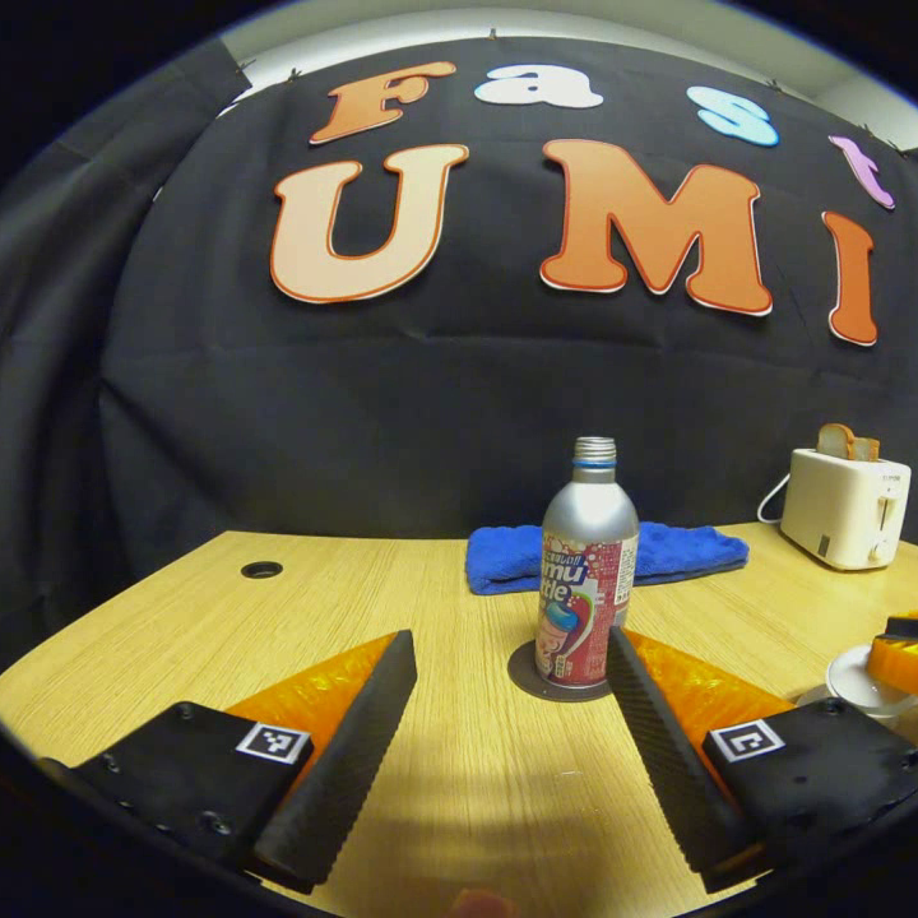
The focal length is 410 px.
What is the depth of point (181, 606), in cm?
32.2
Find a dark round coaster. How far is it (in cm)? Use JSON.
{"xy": [520, 664], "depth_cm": 29.6}
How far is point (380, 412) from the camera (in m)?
0.54
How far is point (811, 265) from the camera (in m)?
0.50
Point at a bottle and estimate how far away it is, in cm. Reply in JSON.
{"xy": [588, 527], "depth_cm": 23.5}
